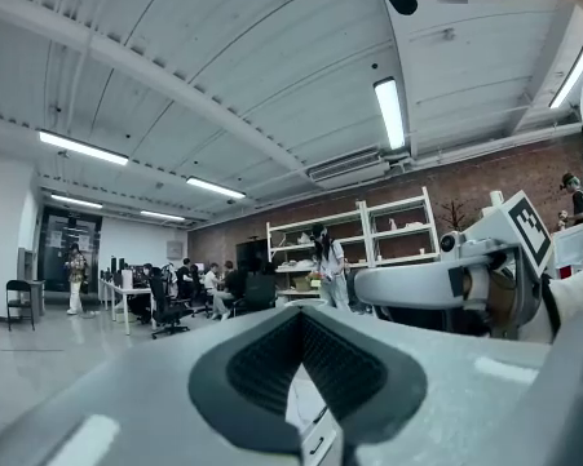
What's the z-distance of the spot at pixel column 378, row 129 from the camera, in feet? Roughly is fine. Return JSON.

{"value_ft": 8}

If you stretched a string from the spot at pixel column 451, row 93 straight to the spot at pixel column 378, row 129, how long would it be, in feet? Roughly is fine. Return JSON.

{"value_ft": 4}

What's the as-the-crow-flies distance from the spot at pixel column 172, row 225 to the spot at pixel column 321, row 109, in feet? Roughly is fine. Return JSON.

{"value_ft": 18}

